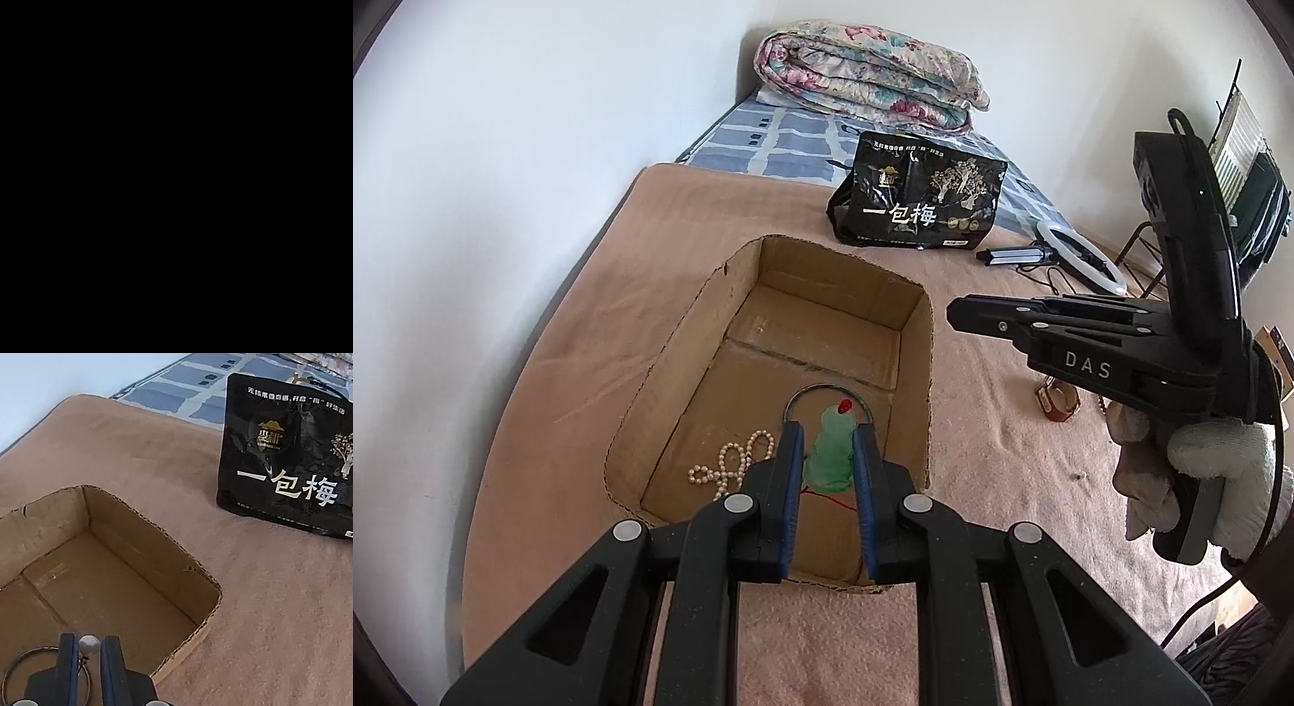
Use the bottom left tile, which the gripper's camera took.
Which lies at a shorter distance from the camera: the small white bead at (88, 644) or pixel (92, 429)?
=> small white bead at (88, 644)
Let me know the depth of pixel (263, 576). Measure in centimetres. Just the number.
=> 31.1
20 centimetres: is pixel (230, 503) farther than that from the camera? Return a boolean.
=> true
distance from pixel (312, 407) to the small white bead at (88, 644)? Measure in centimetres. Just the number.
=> 27.8
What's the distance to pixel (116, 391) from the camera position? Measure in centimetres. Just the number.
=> 63.1
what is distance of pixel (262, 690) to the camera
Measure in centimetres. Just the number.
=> 23.5
